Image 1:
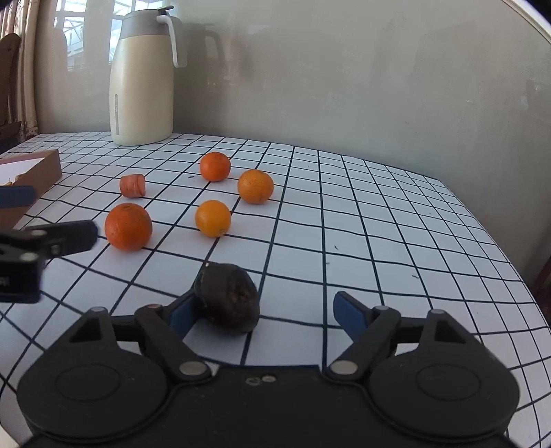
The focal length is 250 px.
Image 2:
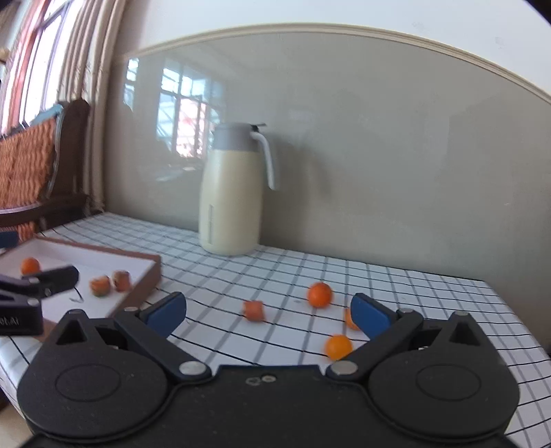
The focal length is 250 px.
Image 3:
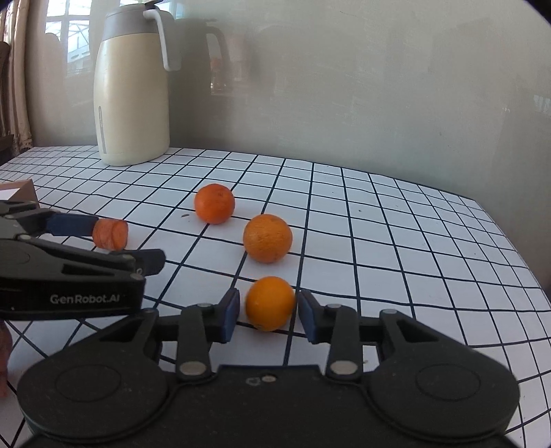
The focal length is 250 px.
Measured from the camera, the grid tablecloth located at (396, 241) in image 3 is 25.2 cm away.
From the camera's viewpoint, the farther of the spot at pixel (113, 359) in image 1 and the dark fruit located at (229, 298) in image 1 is the dark fruit located at (229, 298) in image 1.
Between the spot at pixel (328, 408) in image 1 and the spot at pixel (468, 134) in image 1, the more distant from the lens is the spot at pixel (468, 134) in image 1.
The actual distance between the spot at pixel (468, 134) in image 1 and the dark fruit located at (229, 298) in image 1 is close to 62.5 cm.
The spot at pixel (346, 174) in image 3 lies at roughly 38.8 cm from the camera.
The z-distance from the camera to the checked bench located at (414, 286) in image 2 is 46.2 cm.
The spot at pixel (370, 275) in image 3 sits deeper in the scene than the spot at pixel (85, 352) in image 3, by 15.5 cm.
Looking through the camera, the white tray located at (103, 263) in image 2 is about 39.3 cm away.
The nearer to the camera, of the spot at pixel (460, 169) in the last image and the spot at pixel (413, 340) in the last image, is the spot at pixel (413, 340) in the last image.
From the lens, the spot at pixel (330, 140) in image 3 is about 42.3 cm away.
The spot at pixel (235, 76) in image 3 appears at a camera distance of 38.9 cm.
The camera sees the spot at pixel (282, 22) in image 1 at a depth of 38.3 cm.
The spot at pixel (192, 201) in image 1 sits 27.8 cm from the camera.
